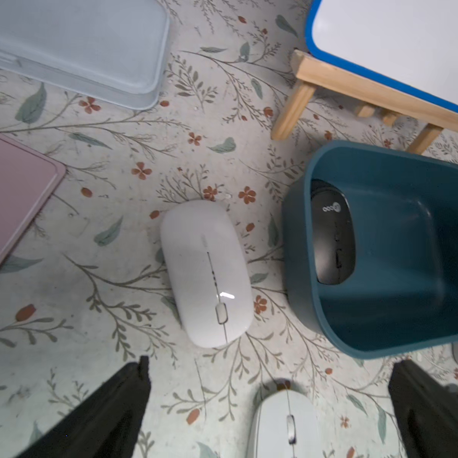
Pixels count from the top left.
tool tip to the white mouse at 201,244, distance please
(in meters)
0.113 meters in a straight line.
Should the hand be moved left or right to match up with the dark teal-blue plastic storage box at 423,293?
Right, I think.
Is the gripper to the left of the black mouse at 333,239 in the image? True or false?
True
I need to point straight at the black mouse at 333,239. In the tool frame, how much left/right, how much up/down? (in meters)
To line the gripper up with the black mouse at 333,239 in its own frame, it should move 0.063 meters right and 0.028 meters down.
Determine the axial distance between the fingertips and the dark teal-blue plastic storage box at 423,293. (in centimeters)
Still 18.0 centimeters.
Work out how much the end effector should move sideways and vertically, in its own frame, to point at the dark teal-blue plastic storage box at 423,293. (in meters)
Move 0.189 meters right and 0.116 meters down.
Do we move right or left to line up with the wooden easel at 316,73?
right
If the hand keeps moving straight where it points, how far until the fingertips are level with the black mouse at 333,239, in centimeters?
Approximately 14.7 centimeters.
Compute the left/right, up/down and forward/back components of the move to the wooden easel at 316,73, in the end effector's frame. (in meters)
Shift 0.039 meters right, 0.098 meters up and 0.164 meters forward.
